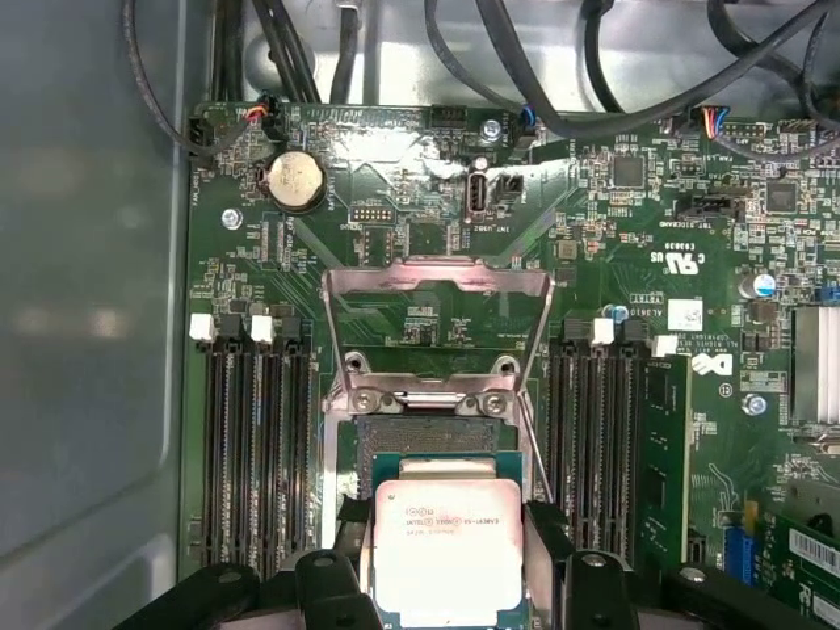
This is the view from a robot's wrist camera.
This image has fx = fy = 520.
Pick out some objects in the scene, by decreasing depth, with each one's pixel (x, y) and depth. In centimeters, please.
1. black cable: [234, 25], 20.8 cm
2. black cable: [349, 22], 20.8 cm
3. black cable: [217, 92], 20.5 cm
4. black cable: [307, 85], 20.4 cm
5. black cable: [280, 55], 20.3 cm
6. black cable: [597, 74], 19.7 cm
7. green expansion card: [637, 316], 19.3 cm
8. black RAM slot: [593, 394], 18.9 cm
9. black RAM slot: [269, 534], 18.9 cm
10. black RAM slot: [294, 404], 18.9 cm
11. black RAM slot: [211, 517], 18.9 cm
12. black RAM slot: [235, 390], 18.8 cm
13. metal CPU socket bracket: [503, 394], 18.8 cm
14. black cable: [809, 92], 18.7 cm
15. black cable: [736, 42], 18.3 cm
16. silver heatsink: [817, 330], 18.3 cm
17. green expansion card: [798, 565], 16.0 cm
18. black cable: [134, 55], 15.2 cm
19. black cable: [442, 51], 14.1 cm
20. black cable: [496, 20], 13.6 cm

